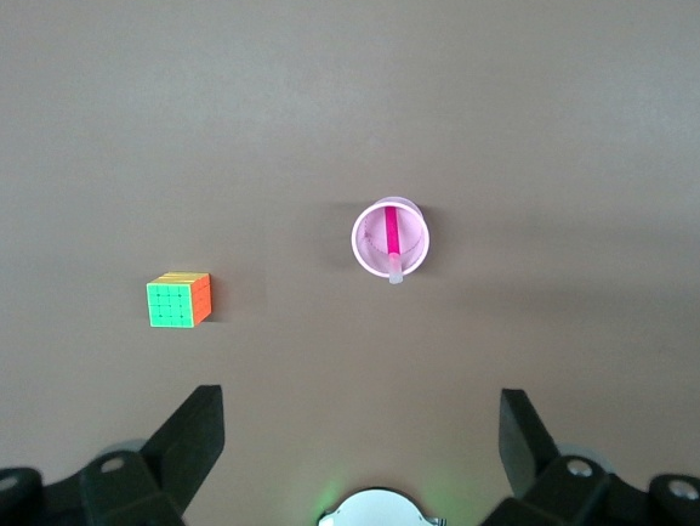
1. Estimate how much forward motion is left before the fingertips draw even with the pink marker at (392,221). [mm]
~440 mm
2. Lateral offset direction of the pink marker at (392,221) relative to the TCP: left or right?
right
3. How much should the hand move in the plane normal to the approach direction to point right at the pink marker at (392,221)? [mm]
10 mm right, 47 mm up
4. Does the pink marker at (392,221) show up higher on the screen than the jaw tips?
yes
